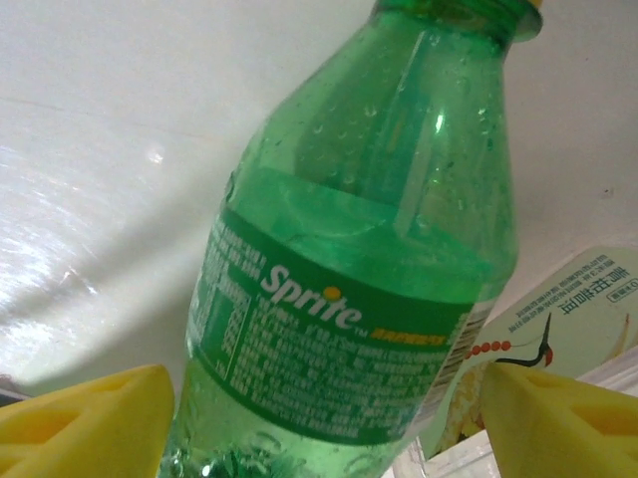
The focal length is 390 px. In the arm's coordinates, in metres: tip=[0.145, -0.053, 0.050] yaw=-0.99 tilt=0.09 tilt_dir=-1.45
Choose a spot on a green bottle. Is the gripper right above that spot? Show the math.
Green bottle: at (360, 261)
Where the gripper would land: (326, 384)
Gap right in the picture ≈ 0.004 m
Gap up in the picture ≈ 0.043 m
Picture right, in the arm's axes = (cos(yaw), sin(yaw)) = (cos(-0.99), sin(-0.99)) = (0.549, -0.836)
Picture up, in the arm's axes = (-sin(yaw), cos(yaw)) = (0.836, 0.549)
Move = gap right * picture right + gap up * picture up = 0.004 * (0.549, -0.836) + 0.043 * (0.836, 0.549) = (0.038, 0.020) m
New position = tip + move = (0.145, -0.053) + (0.038, 0.020) = (0.183, -0.033) m
Length of the move = sqrt(0.038^2 + 0.020^2) = 0.043 m
Lined up (within 0.02 m)? 0.043 >= 0.02, so no
